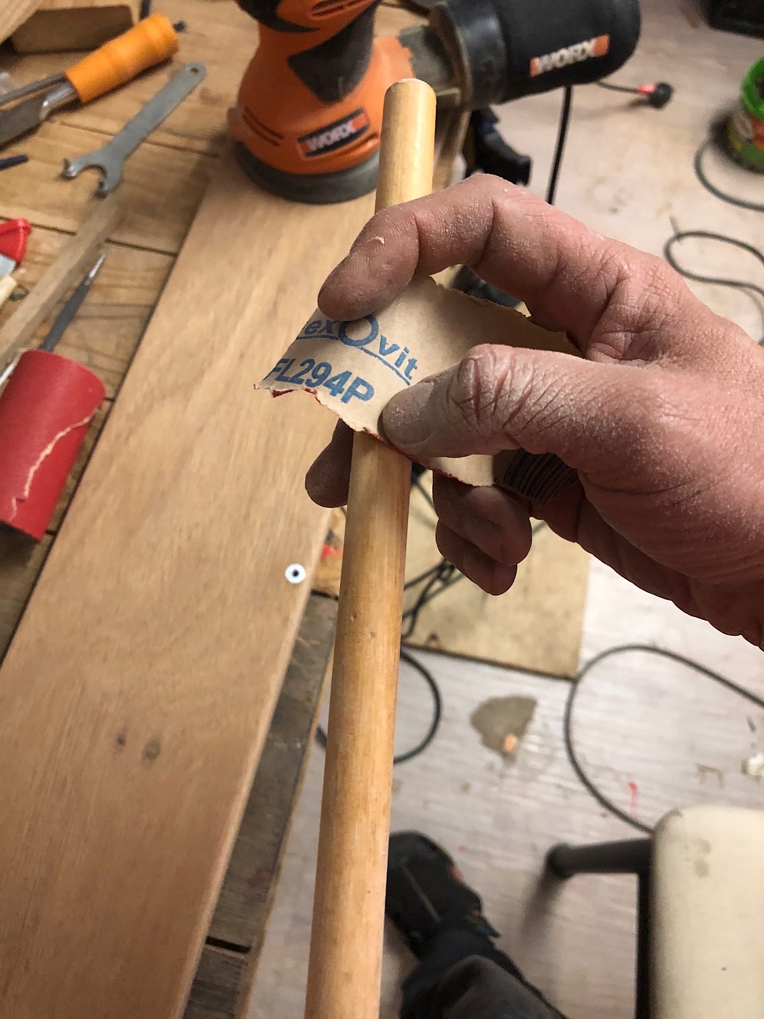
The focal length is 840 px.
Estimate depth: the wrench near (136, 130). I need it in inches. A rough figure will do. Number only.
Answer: 27
